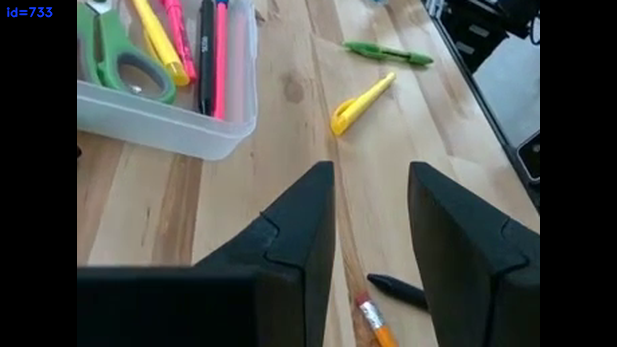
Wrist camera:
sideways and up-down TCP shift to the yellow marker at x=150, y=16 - Left by 14.2 centimeters, then up by 1.3 centimeters
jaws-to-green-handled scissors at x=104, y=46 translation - Left by 15.2 centimeters, then up by 0.2 centimeters, then forward by 16.1 centimeters
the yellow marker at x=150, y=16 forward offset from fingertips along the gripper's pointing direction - 20.9 centimeters
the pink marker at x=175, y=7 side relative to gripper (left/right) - Left
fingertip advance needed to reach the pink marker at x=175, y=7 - 24.0 centimeters
